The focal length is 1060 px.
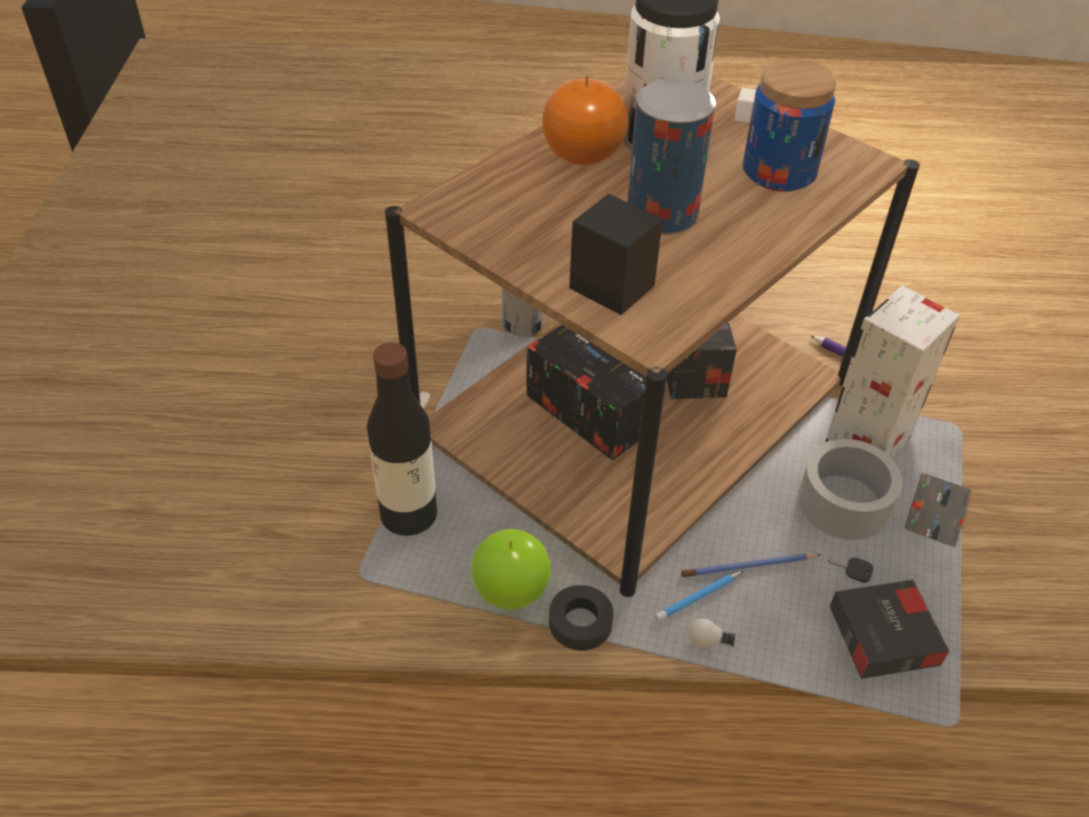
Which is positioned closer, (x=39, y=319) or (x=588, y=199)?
(x=588, y=199)

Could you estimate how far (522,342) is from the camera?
4.260 ft

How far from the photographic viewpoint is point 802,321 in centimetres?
133.8

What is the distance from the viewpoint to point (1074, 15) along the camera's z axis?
3618mm

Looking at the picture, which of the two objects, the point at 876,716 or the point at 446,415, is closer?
the point at 446,415

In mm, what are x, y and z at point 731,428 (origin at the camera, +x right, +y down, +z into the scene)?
(211, 22, 1193)

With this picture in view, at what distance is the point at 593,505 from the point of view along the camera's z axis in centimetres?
111.4

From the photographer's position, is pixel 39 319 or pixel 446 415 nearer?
pixel 446 415

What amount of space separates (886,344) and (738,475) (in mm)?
209

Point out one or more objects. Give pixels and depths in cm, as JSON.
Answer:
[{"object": "bulb", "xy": [709, 634], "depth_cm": 99.3}, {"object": "bottle", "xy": [400, 447], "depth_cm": 99.5}]

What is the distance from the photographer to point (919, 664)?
992 mm

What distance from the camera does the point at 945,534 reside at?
1.108m

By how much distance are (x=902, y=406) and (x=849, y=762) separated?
1.077m

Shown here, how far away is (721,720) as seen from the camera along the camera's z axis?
1979mm

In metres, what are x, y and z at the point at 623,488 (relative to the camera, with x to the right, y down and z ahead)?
(0.085, 0.086, 1.130)

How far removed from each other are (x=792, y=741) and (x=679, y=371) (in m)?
1.052

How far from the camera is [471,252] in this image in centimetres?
93.3

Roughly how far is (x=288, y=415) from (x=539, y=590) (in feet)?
1.281
